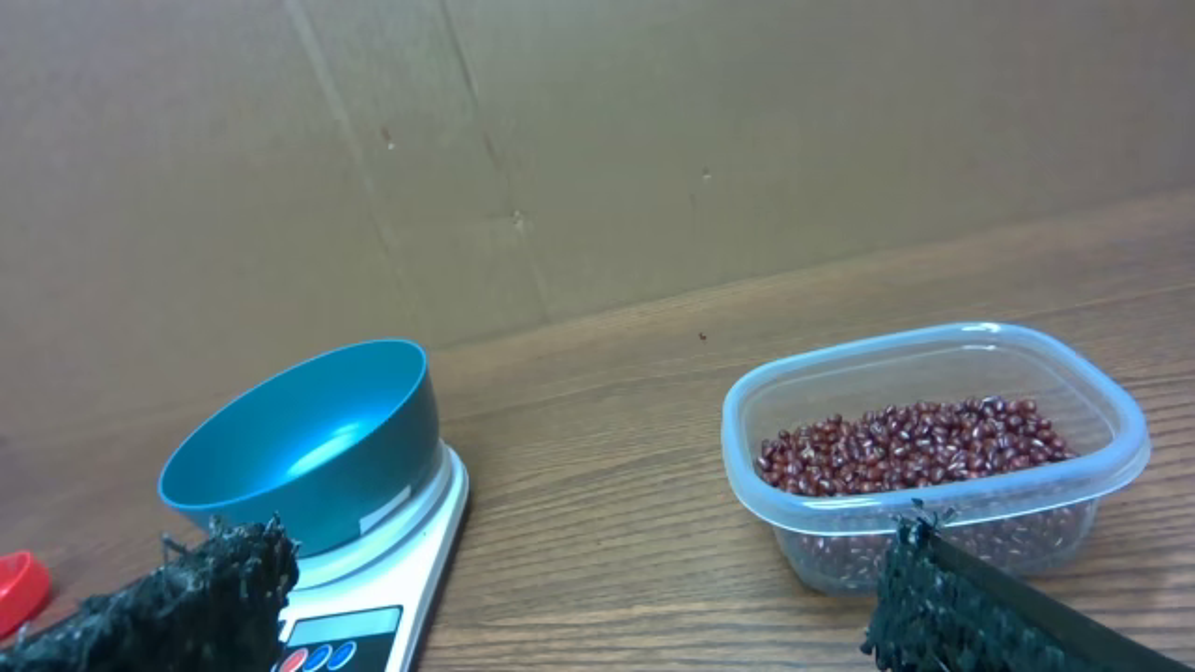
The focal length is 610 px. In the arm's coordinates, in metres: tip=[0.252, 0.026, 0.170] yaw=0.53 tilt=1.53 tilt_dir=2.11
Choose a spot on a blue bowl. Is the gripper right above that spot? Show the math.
Blue bowl: pixel (284, 447)
Spot straight below the gripper: below the picture
Error right in the picture ≈ -0.271 m
Error up in the picture ≈ 0.281 m
Picture right, in the arm's axes = (cos(yaw), sin(yaw)) = (cos(0.53), sin(0.53)) = (0.863, 0.506)
Picture up, in the arm's axes = (-sin(yaw), cos(yaw)) = (-0.506, 0.863)
Move = error right × picture right + error up × picture up = -0.271 × (0.863, 0.506) + 0.281 × (-0.506, 0.863) = (-0.376, 0.105) m
New position = tip + move = (0.252, 0.026) + (-0.376, 0.105) = (-0.124, 0.131) m
Distance to move = √((-0.376)² + 0.105²) = 0.390 m
Lined up (within 0.02 m)? 0.390 ≥ 0.02, so no
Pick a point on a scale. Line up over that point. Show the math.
Scale: pixel (355, 622)
Spot straight below the gripper: below the picture
Error right in the picture ≈ -0.182 m
Error up in the picture ≈ 0.147 m
Picture right, in the arm's axes = (cos(yaw), sin(yaw)) = (cos(0.53), sin(0.53)) = (0.863, 0.506)
Picture up, in the arm's axes = (-sin(yaw), cos(yaw)) = (-0.506, 0.863)
Move = error right × picture right + error up × picture up = -0.182 × (0.863, 0.506) + 0.147 × (-0.506, 0.863) = (-0.231, 0.035) m
New position = tip + move = (0.252, 0.026) + (-0.231, 0.035) = (0.021, 0.061) m
Distance to move = √((-0.231)² + 0.035²) = 0.234 m
Lined up to begin with (within 0.02 m)? 0.234 ≥ 0.02, so no
